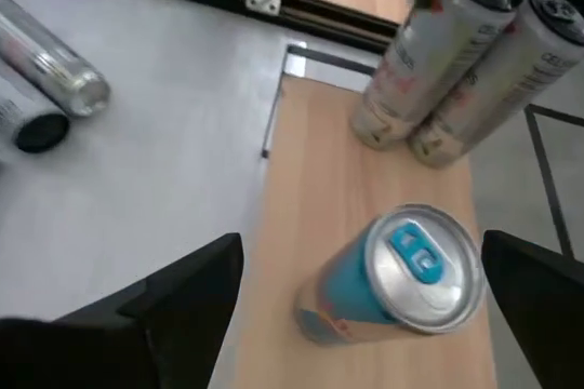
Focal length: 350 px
If air were blown at the soda can at <398, 286> from the outside inward toward the photo's middle, which way would the soda can at <398, 286> be pushed, right or left?
a. left
b. right
a.
Should the photographer's focus distance for the soda can at <398, 286> be set farther or nearer compared with that for the red-marked can at <449, 31>?
a. nearer
b. farther
a.
If the goal is to get the soda can at <398, 286> nearer the photo's vertical midline, should I tap its left or right side?
a. right
b. left
a.
Stretching a string straight from the camera to each, which of the red-marked can at <449, 31> or the soda can at <398, 286> needs less string?
a. the red-marked can
b. the soda can
b.
Which way should the red-marked can at <449, 31> slide to reach the farther side edge of the photo, left or right?
a. right
b. left
b.
